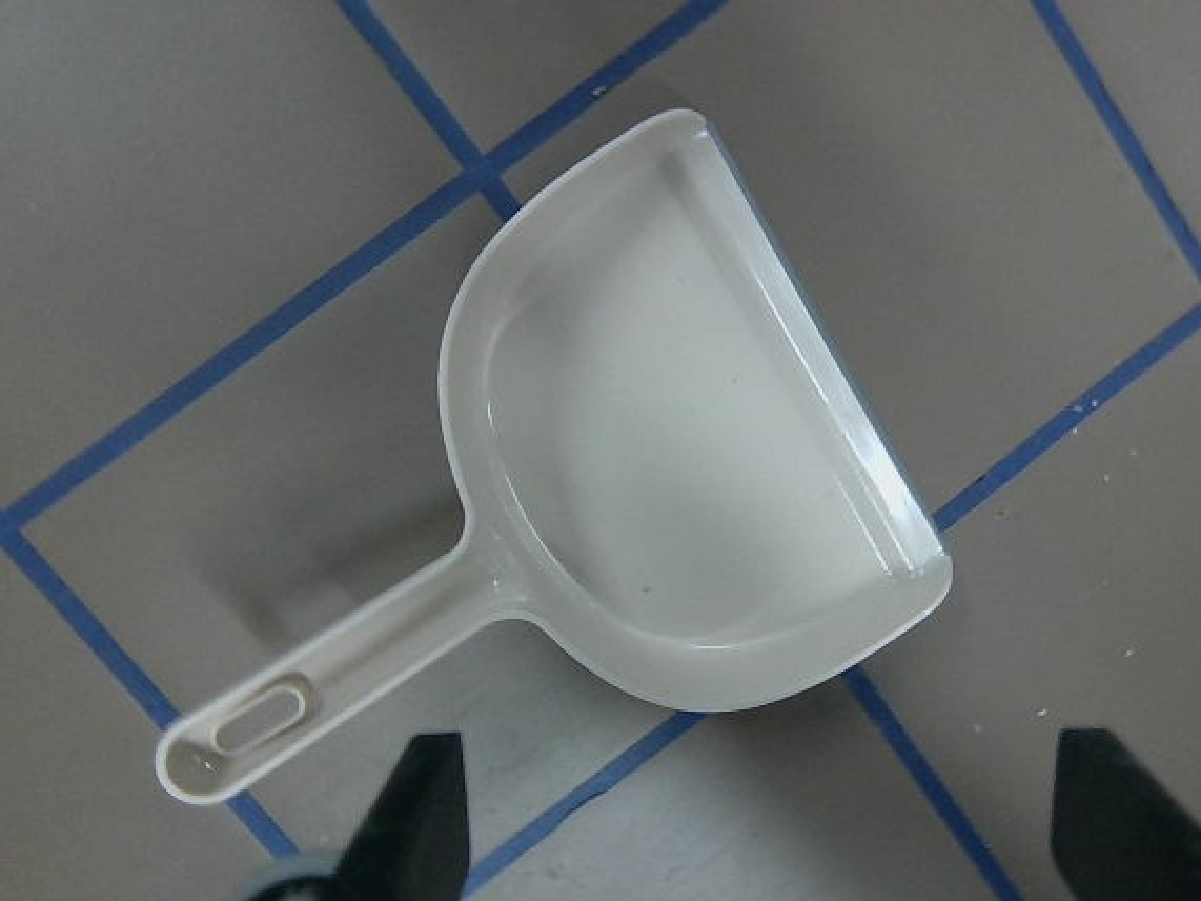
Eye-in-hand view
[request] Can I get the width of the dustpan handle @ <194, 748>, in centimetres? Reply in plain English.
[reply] 3.0 centimetres
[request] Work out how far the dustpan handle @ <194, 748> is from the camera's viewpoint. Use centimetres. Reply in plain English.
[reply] The depth is 33.2 centimetres.
